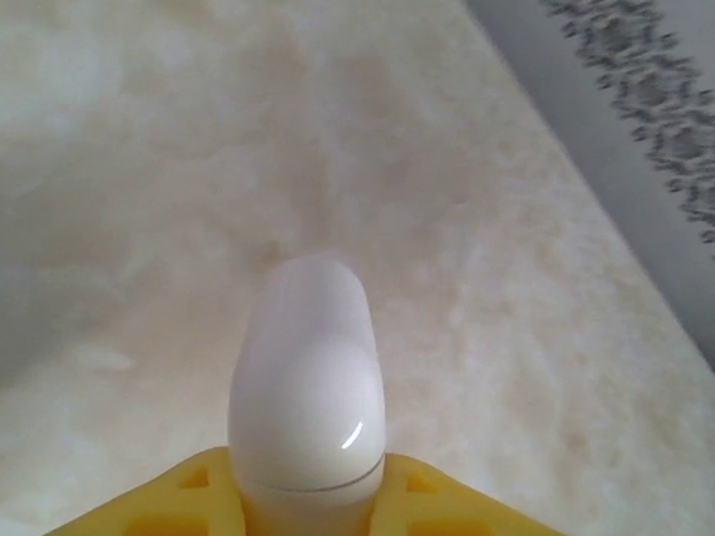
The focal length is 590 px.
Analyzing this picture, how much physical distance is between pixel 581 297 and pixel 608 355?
0.044m

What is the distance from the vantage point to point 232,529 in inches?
2.61

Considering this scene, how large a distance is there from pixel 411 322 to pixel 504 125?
251mm

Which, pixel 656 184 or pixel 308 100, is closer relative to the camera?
pixel 308 100

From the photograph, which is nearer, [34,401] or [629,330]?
[34,401]

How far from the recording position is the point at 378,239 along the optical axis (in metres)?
0.293

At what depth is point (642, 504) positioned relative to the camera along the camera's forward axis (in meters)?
0.366

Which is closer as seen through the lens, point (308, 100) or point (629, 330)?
point (308, 100)

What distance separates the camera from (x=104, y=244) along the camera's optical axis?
18.7cm

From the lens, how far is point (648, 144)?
1.905 feet

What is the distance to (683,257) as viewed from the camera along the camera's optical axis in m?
0.607

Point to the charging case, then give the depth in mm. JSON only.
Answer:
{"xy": [306, 391], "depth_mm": 72}

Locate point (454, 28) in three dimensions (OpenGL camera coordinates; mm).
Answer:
(78, 196, -489)

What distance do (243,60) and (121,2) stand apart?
0.061 m

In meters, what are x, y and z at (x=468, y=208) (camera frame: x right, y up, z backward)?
(0.069, 0.037, -0.373)

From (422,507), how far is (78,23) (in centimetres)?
22.4

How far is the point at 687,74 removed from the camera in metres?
0.544

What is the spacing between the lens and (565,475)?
0.321 m
